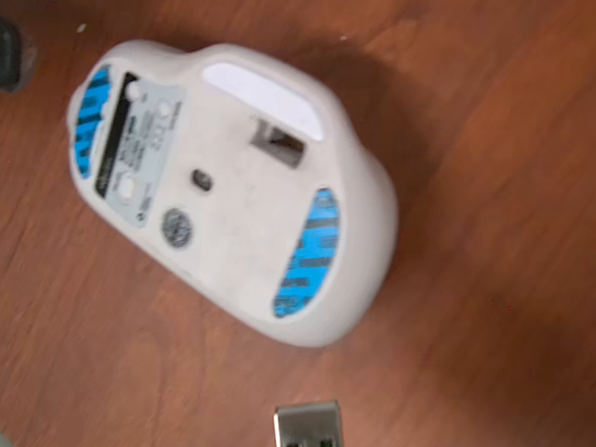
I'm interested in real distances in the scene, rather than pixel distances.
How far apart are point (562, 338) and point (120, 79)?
0.149 metres

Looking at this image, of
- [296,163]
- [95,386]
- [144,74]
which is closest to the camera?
[296,163]

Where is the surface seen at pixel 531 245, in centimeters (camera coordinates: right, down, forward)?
(6.9, 0.6, 14.4)

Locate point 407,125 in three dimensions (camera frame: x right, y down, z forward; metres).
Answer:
(0.034, -0.028, 0.155)

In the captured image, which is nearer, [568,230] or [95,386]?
[568,230]

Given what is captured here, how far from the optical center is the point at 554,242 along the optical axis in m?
0.142

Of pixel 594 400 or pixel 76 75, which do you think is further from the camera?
pixel 76 75

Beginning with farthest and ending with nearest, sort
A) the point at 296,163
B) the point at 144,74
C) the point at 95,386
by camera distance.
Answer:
the point at 95,386, the point at 144,74, the point at 296,163

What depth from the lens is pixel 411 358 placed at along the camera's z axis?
154mm

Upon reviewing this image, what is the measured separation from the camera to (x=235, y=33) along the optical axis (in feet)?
0.569

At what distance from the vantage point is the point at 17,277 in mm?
203

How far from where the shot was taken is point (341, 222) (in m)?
0.126

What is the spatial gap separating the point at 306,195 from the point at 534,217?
0.226ft

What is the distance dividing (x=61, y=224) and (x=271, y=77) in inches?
4.35

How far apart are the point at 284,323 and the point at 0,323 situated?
13.7 cm

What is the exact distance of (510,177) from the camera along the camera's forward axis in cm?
14.6

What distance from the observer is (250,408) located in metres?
0.171

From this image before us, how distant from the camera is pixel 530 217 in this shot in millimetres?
144

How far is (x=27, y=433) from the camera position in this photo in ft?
0.663

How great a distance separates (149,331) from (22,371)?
0.198ft

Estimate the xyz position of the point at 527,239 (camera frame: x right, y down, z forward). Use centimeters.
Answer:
(6.8, 0.5, 14.4)

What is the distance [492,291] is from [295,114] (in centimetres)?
7.6
